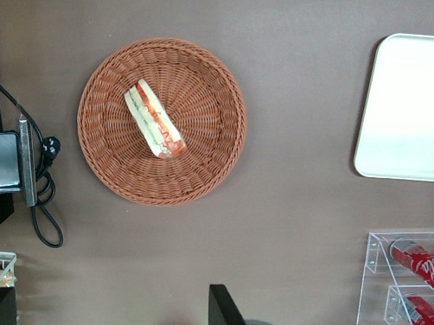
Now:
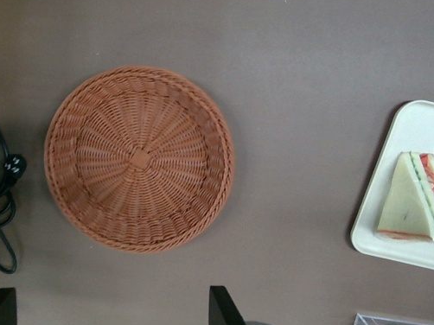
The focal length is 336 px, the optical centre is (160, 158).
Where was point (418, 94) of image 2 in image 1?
[394, 29]
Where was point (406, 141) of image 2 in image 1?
[390, 71]
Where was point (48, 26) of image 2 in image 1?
[63, 17]
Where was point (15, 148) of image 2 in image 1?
[47, 132]
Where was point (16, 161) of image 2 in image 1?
[51, 142]
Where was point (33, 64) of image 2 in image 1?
[53, 53]
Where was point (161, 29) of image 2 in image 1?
[163, 5]
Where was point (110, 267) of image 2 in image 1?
[147, 226]
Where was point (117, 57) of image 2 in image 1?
[128, 36]
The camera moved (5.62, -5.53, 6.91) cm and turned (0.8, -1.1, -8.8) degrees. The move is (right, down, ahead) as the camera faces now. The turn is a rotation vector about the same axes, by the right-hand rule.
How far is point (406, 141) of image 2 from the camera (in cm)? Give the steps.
In image 1: (390, 71)
Lens distortion: small
Corrected for the turn = (390, 71) rotated by (-0.8, 1.1, 8.8) degrees = (409, 112)
Parallax in y = 112 − 141 = -29 px
Pixels from centre = 112 − 158 = -46 px
Depth = (focal length × move down − pixels from centre × move ahead) ÷ parallax = (336 × (-5.53) − (-46) × 6.91) ÷ (-29) = (-1858.08 − (-317.86)) ÷ (-29) = -1540.22 ÷ (-29) = 53.1 cm
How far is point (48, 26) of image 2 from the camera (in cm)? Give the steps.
In image 1: (63, 17)
Lens distortion: small
Corrected for the turn = (63, 17) rotated by (-0.8, 1.1, 8.8) degrees = (93, 11)
Parallax in x = 93 − 48 = 45 px
Pixels from centre = 93 − 160 = -67 px
Depth = (focal length × move right − pixels from centre × move ahead) ÷ parallax = (336 × 5.62 − (-67) × 6.91) ÷ 45 = (1888.32 − (-462.97)) ÷ 45 = 2351.29 ÷ 45 = 52.3 cm
